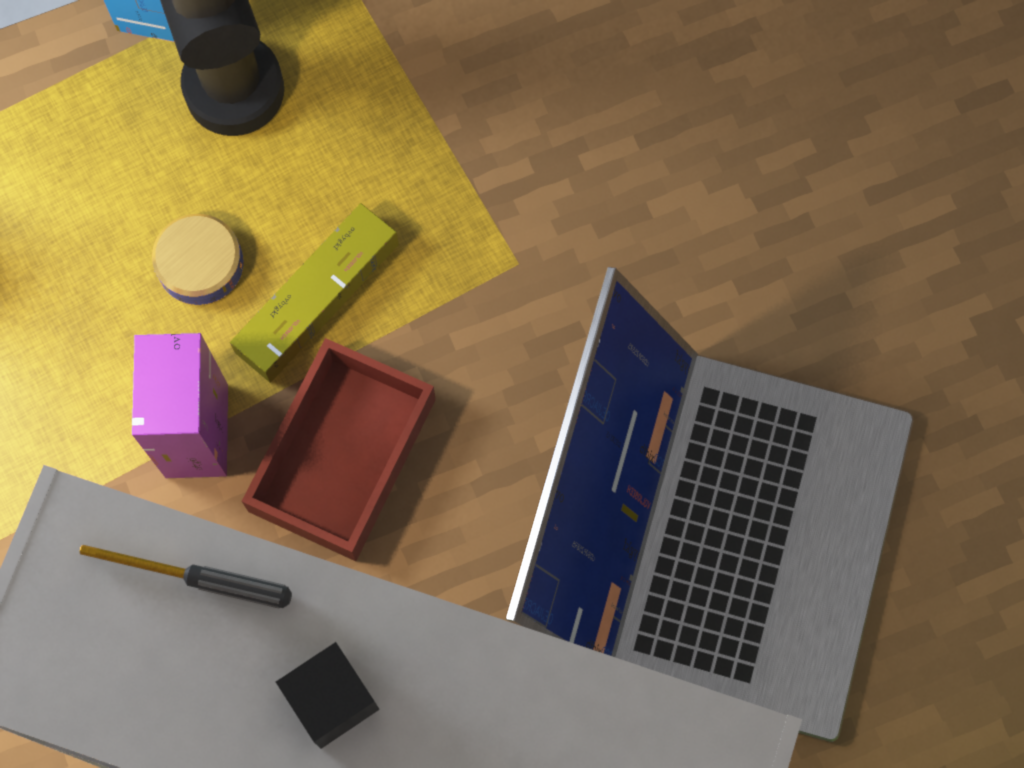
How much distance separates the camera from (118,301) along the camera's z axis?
1.849 metres

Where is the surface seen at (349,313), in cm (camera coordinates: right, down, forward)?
(-15.9, -6.9, 184.5)

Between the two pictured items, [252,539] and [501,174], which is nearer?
[252,539]

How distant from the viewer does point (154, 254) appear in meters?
1.827

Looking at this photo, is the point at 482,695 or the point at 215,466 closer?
the point at 482,695

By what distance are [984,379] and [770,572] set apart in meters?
0.288

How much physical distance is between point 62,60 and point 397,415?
51.2cm

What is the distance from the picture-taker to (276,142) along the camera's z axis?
74.63 inches

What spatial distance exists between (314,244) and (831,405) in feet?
1.734

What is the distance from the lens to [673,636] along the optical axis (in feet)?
5.719

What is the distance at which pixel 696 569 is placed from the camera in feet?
5.779

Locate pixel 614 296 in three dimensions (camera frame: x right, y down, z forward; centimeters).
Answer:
(9.0, -7.7, 166.2)

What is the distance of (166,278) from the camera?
181.9 cm

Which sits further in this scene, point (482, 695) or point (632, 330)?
point (632, 330)

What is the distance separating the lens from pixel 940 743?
1728mm

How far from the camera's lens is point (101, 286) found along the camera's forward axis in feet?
6.081

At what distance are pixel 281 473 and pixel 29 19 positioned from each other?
552 millimetres
